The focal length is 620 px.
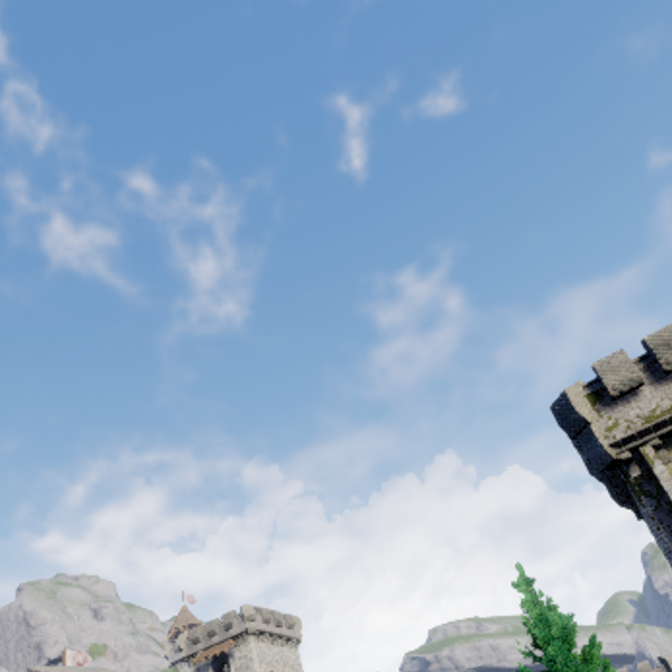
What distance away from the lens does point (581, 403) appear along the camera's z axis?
27.1 meters

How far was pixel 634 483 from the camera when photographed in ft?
83.0

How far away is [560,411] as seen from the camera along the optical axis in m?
27.7

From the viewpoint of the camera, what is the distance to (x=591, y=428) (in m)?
26.4

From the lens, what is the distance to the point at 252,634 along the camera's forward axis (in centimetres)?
6661

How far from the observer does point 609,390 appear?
26776 mm

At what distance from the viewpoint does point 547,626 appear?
2231cm

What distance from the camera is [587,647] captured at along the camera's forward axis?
21906mm
